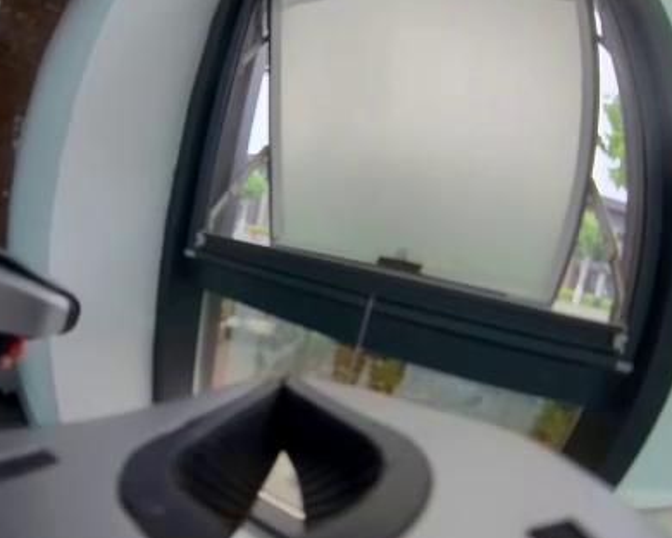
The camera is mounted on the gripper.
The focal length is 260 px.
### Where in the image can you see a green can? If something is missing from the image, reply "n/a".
n/a

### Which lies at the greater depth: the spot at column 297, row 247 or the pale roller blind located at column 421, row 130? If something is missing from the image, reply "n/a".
spot at column 297, row 247

